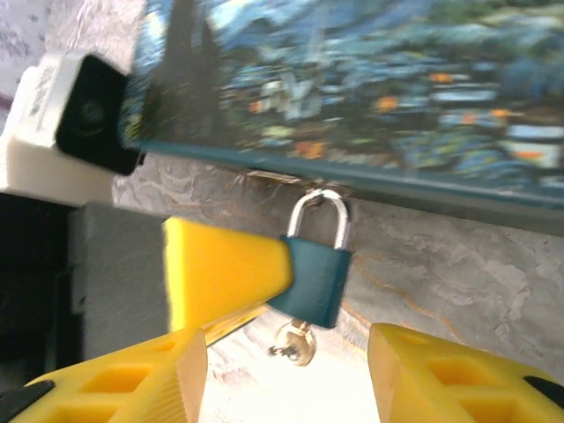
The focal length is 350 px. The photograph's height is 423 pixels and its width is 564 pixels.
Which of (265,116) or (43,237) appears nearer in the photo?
(265,116)

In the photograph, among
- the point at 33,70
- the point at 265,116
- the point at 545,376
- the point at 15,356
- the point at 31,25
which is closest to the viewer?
the point at 545,376

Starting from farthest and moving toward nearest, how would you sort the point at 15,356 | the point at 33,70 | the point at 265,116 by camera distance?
the point at 33,70, the point at 15,356, the point at 265,116

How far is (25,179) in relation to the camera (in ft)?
0.43

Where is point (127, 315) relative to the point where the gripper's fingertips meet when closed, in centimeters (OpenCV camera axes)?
(-4.6, -0.5, 0.6)

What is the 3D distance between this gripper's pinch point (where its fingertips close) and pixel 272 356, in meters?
0.08

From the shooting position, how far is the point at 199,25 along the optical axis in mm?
111

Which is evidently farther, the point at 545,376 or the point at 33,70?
the point at 33,70

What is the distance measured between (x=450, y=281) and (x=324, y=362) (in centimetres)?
6.4

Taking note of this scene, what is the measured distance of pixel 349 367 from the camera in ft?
0.46

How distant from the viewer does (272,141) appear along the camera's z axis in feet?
0.28

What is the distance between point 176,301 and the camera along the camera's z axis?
0.09 m

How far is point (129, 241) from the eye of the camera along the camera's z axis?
104 millimetres

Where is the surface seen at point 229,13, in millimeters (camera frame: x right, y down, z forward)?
(-16, -59, 102)

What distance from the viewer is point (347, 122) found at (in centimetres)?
7.2

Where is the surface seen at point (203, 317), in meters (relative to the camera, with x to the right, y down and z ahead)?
(-0.022, 0.029, 0.094)

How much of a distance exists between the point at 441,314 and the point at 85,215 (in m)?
0.13

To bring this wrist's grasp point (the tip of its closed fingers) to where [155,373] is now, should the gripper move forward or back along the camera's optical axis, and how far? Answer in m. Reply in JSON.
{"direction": "back", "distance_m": 0.026}

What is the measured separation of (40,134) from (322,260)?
0.11 m

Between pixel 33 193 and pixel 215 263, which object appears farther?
pixel 33 193

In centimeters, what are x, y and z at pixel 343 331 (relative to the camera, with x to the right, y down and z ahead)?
(2.5, 5.1, 14.5)

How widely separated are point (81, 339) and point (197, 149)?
0.08 meters

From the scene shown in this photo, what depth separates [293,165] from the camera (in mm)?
80

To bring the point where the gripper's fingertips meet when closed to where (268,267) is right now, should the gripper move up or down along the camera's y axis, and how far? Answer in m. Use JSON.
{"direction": "up", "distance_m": 0.018}

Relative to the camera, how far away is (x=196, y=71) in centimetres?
10.9

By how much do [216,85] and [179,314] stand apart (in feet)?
0.22
